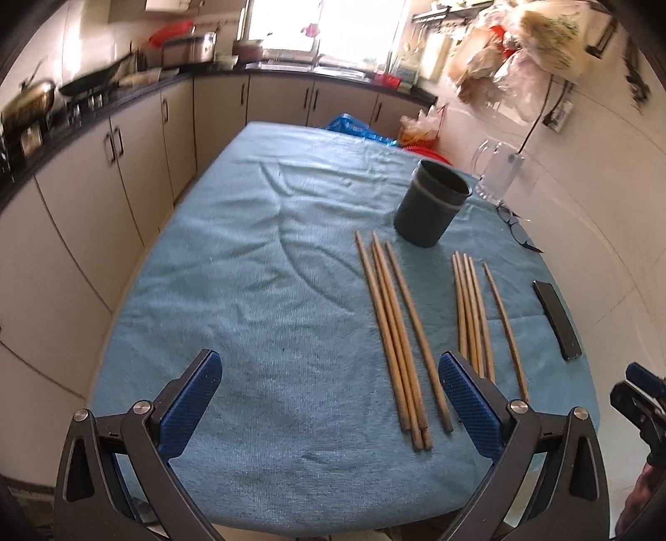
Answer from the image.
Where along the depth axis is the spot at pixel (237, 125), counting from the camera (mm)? 1269 mm
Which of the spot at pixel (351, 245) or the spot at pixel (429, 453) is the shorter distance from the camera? The spot at pixel (429, 453)
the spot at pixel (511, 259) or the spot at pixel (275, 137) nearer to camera The spot at pixel (511, 259)
